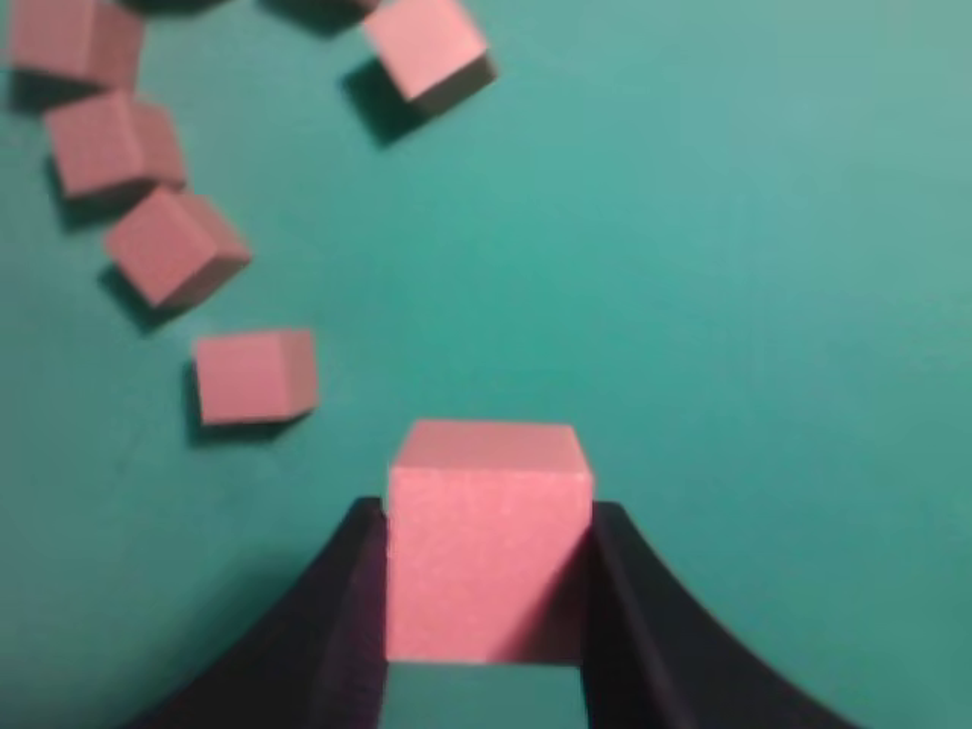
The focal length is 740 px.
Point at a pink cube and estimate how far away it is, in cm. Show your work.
Pixel: (173, 246)
Edges: (139, 206), (213, 292)
Size in pixels = sqrt((213 - 139)^2 + (292 - 206)^2) = 113 px
Real size ≈ 3.8 cm
Depth = focal length * real size / size in pixels = 740 * 3.8 / 113 = 24.9 cm
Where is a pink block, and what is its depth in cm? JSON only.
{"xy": [491, 500], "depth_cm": 10.7}
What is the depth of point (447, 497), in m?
0.107
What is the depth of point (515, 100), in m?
0.265
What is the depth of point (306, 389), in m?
0.267
